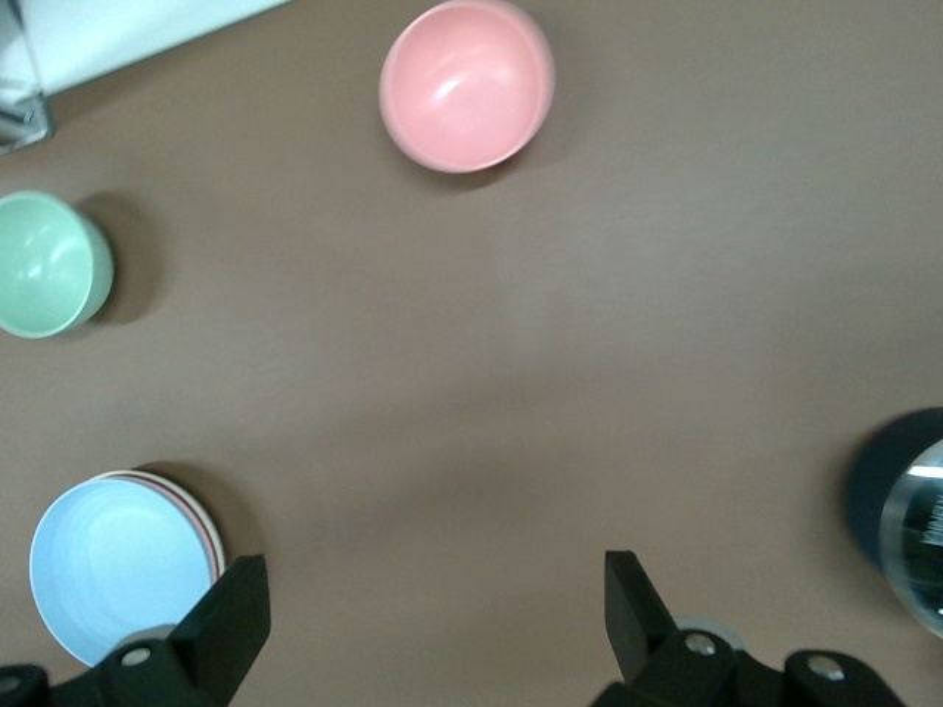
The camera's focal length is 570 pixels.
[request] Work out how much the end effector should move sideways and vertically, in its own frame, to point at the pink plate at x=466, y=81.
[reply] Move the gripper 0.6 cm to the right and 25.7 cm up.
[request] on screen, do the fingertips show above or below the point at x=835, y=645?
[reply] The fingertips appear above the point at x=835, y=645 in the 2D image.
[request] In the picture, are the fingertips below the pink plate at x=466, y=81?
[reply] Yes.
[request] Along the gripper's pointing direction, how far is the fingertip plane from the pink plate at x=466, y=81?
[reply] 35.9 cm along the approach axis.
